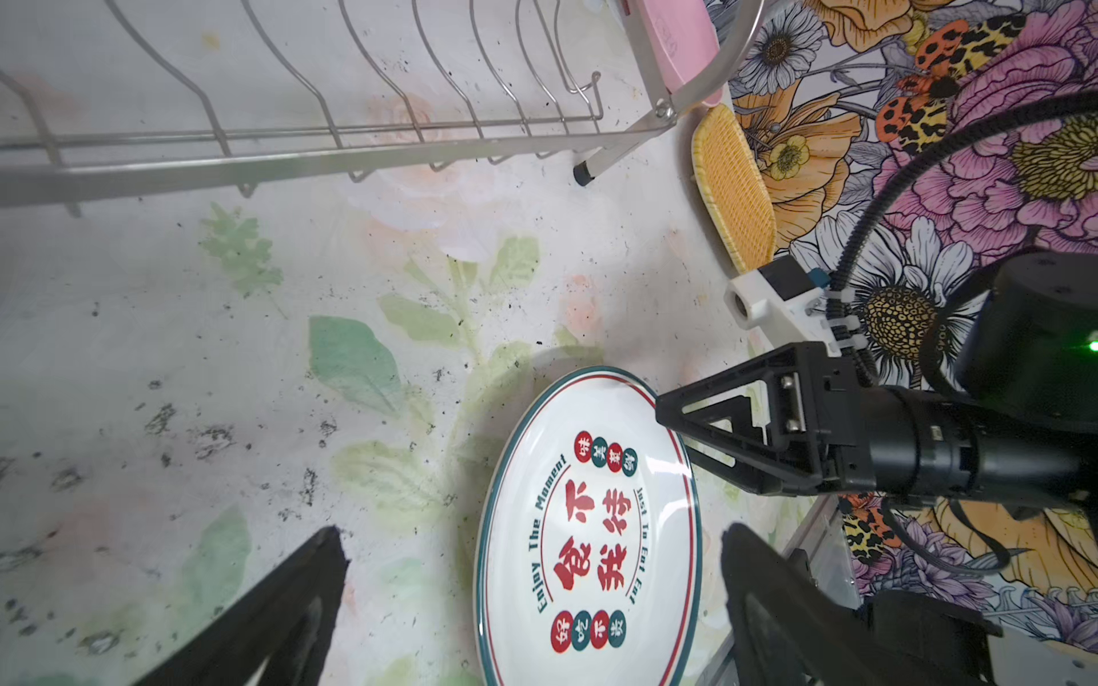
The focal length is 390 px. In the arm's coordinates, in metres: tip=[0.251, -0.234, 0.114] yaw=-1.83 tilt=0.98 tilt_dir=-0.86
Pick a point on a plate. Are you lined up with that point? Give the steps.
Plate: at (589, 541)
Going straight down, the gripper lands at: (379, 509)
Gap right in the image ~ 0.129 m
Gap up in the image ~ -0.027 m
Image right, in the arm's axes = (cos(yaw), sin(yaw)) = (cos(-1.83), sin(-1.83)) = (-0.256, -0.967)
Image up, in the arm's axes = (-sin(yaw), cos(yaw)) = (0.967, -0.256)
Move = gap right * image right + gap up * image up = 0.129 * (-0.256, -0.967) + (-0.027) * (0.967, -0.256) = (-0.059, -0.118) m
Goal = tip + move = (0.251, -0.234) + (-0.059, -0.118) = (0.192, -0.352) m
Distance to move = sqrt((-0.059)**2 + (-0.118)**2) = 0.132 m
Lined up (within 0.02 m)? 0.132 >= 0.02, so no
